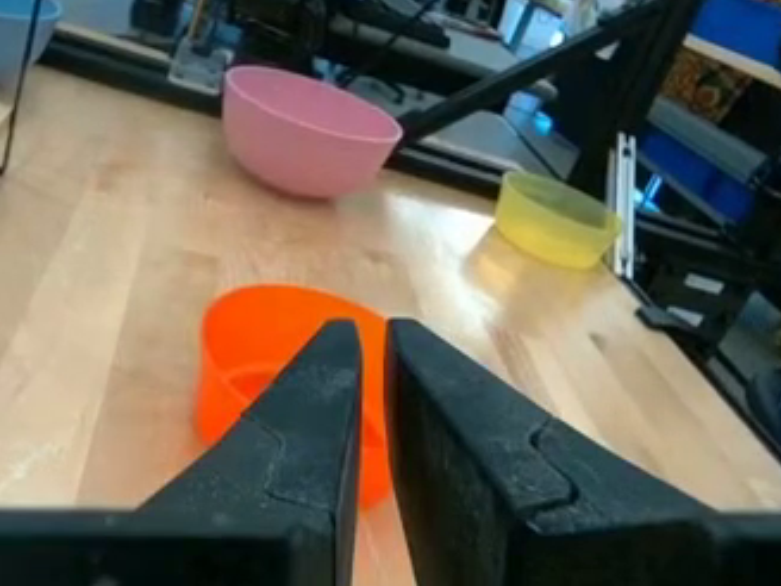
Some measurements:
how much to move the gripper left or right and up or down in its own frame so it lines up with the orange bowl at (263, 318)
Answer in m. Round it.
Left 0.03 meters, down 0.11 meters
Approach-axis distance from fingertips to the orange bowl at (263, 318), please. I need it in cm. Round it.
24 centimeters
